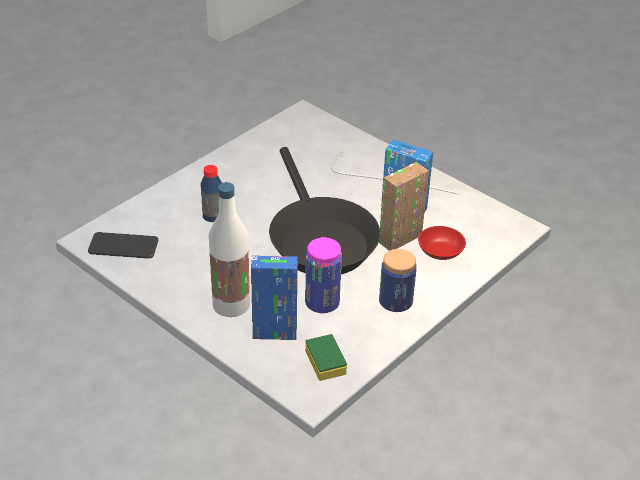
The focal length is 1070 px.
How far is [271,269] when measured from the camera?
1.991m

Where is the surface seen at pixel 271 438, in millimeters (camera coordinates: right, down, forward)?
(-123, 502, 2708)

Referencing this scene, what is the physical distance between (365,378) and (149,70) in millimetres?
2317

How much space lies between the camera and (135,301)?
2196 millimetres

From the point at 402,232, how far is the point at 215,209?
0.416 meters

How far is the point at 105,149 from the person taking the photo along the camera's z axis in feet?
11.964

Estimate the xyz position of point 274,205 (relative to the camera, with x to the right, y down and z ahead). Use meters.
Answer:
(-0.104, -0.079, 2.436)

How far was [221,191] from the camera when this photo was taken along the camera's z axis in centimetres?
198.2

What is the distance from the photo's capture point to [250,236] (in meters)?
2.351

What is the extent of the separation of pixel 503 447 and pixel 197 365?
838 mm

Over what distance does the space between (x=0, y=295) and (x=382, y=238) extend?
1313 mm

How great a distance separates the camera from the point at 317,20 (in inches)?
171.89

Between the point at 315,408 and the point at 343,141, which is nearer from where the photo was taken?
the point at 315,408

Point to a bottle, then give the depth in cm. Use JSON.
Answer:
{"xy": [210, 193], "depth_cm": 233.3}

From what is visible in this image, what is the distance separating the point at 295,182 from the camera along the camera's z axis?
7.936 ft

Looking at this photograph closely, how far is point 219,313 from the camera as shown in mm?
2159

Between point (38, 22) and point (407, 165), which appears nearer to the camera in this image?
point (407, 165)

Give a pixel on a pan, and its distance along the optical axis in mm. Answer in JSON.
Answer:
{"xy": [322, 223], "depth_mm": 2384}

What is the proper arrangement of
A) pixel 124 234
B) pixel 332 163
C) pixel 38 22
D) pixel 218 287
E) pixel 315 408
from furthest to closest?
pixel 38 22, pixel 332 163, pixel 124 234, pixel 218 287, pixel 315 408
